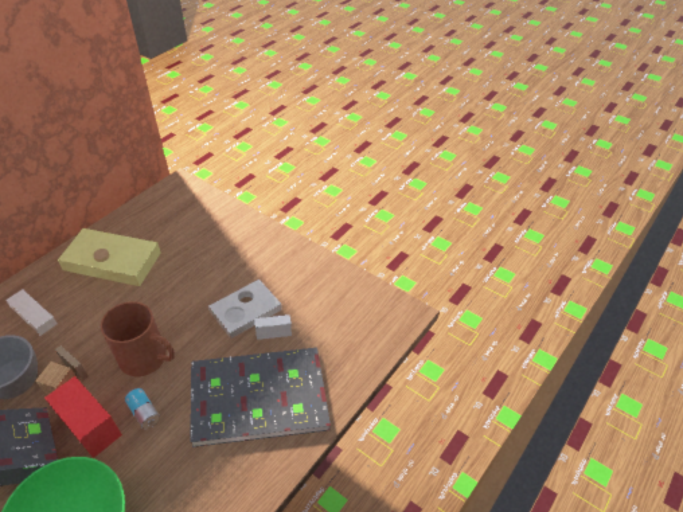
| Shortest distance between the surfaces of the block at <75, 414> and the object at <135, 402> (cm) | 3.0 |
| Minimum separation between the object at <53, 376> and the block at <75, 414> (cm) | 2.3 |
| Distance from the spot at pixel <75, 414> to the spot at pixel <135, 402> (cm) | 9.1 |
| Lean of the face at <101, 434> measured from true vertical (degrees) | 0 |
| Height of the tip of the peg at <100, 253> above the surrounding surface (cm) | 0.9 |
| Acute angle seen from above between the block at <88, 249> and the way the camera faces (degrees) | 80 |
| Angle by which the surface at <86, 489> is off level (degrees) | 41 |
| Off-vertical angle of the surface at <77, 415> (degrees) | 90 |
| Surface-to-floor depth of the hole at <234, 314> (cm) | 0.8 |
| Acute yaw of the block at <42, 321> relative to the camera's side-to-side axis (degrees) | 37 |
